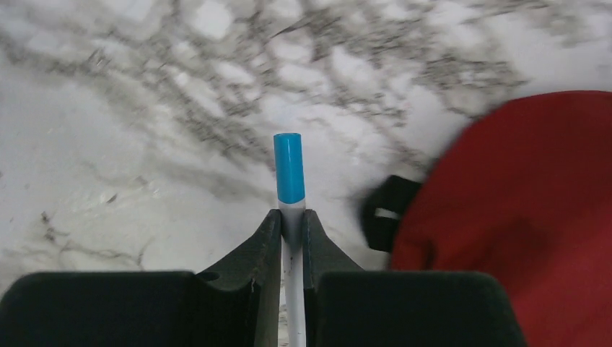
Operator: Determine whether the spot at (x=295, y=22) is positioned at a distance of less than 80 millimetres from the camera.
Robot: No
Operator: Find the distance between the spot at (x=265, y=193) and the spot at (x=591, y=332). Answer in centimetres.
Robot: Best guess: 22.1 centimetres.
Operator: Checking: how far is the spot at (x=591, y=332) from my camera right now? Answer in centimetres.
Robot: That's 19.3 centimetres.
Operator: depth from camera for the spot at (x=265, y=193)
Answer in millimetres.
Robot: Somewhere near 198 millimetres.
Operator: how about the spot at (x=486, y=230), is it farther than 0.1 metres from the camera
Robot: Yes
